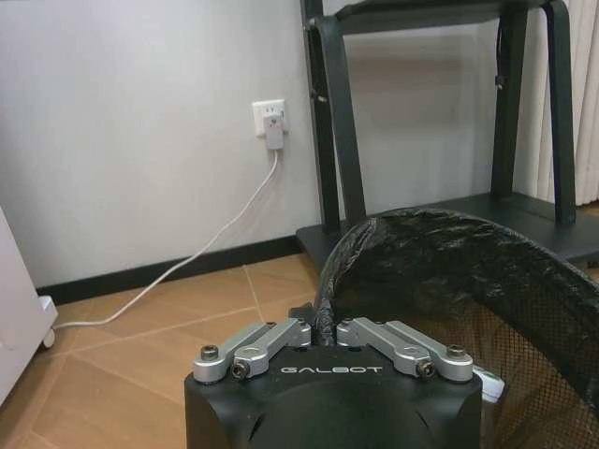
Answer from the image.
- How far away does the spot at pixel (499, 101) sit from the point where this was shot? (in mm) Number only.
= 981
- Need to know if the spot at pixel (161, 117) is further from the camera than the spot at pixel (380, 114). Return a boolean.
= False
- The spot at pixel (30, 176) or the spot at pixel (430, 193): which one is nearer the camera?
= spot at pixel (30, 176)
- How far is the spot at pixel (292, 217) from where the picture was taken? (in mm) Number only.
= 1053
- distance from camera to the spot at pixel (67, 226)? (in mm) Number only.
= 903
